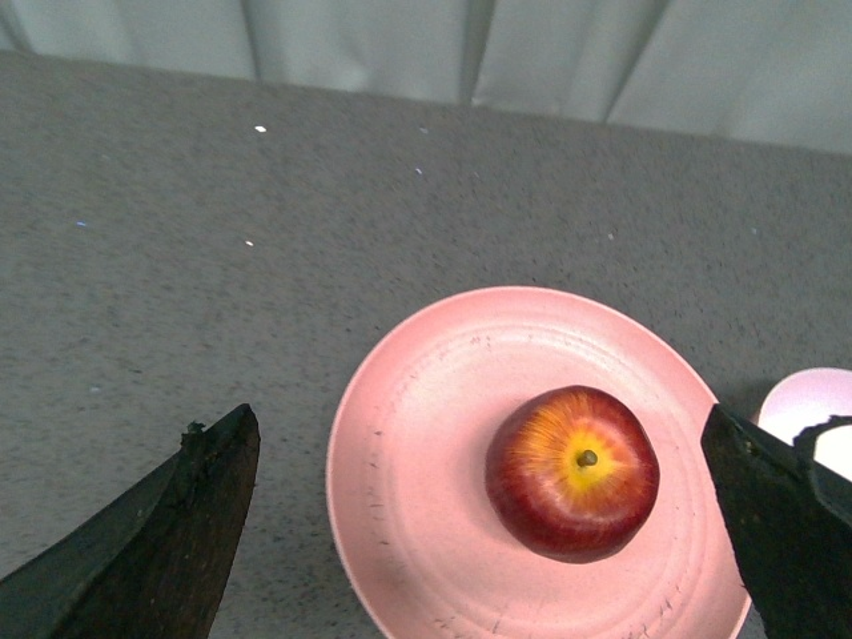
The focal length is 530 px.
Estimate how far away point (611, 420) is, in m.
0.25
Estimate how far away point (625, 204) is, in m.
0.45
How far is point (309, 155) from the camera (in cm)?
45.1
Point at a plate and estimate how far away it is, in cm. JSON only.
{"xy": [435, 569], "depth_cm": 27.3}
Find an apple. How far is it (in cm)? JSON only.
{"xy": [573, 469], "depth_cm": 23.6}
